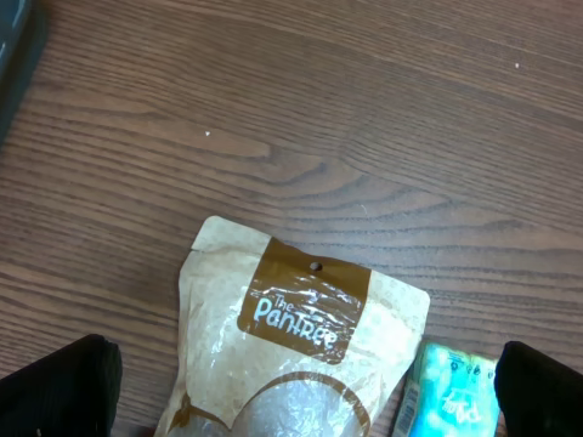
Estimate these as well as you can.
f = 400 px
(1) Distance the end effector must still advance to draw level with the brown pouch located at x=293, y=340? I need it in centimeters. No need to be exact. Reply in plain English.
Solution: About 10 centimetres, forward only.
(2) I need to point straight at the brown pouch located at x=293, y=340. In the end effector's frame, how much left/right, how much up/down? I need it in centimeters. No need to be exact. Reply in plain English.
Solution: The gripper should go 1 centimetre left and 9 centimetres down.
